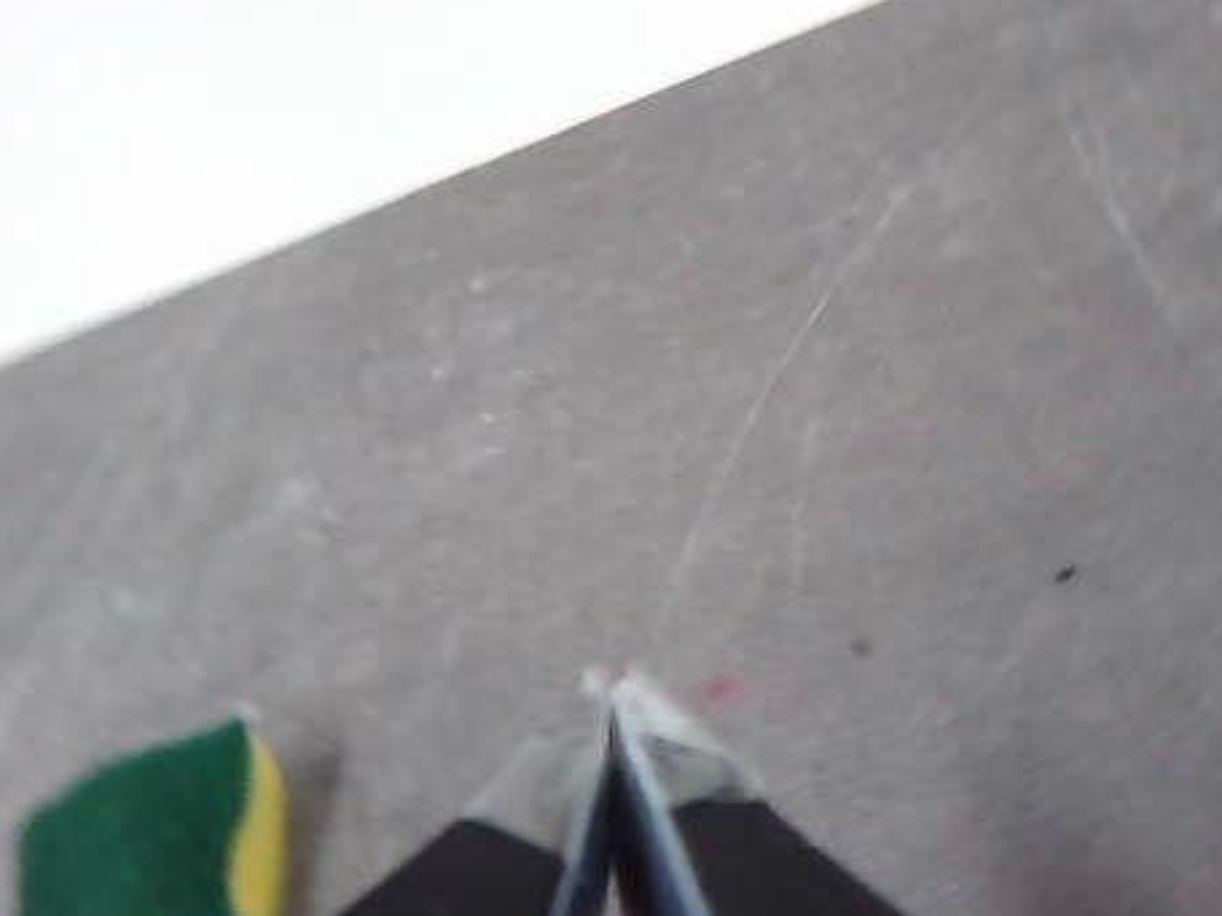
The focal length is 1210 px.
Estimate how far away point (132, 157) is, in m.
0.748
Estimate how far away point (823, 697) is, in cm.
29.4
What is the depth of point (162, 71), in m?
0.723
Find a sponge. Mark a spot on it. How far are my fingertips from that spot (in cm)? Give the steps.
Where the fingertips would meet: at (613, 708), depth: about 13.4 cm
Sponge: at (159, 836), depth: about 29.3 cm
Ahead = object depth - fingertip depth = 29.3 - 13.4 = 15.9 cm
Right of the fingertips: about -10.9 cm
Down from the fingertips: about 6.1 cm
Distance = sqrt(ahead^2 + right^2 + down^2) = sqrt(15.9^2 + (-10.9)^2 + 6.1^2) = 20.2 cm
